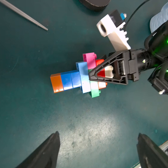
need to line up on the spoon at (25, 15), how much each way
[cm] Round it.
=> left 16, up 11
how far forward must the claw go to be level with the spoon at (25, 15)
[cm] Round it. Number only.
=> 19
